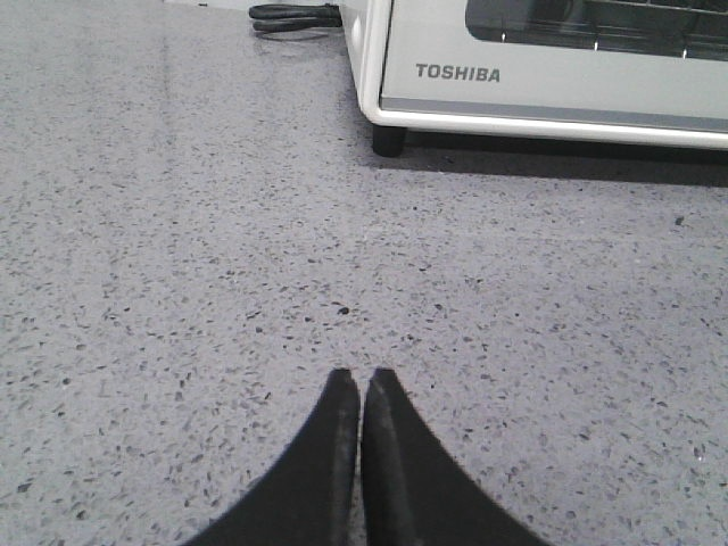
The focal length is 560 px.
Depth to point (563,388), please. Measure in inches. Just the number.
7

What's the distance to point (39,263) from the camera position (inches)? Just the number.
8

Compare the depth of point (479,56) and point (269,375); which is closer to the camera?
point (269,375)

how far away is point (104,325) from the camera in this shot
Measure in inches. Just the number.
7

Measure how much further back point (688,124) is relative to point (126,279). Measure in inches. Just the number.
3

distance from point (479,56) to point (269,375) (inches)? Just the number.
7

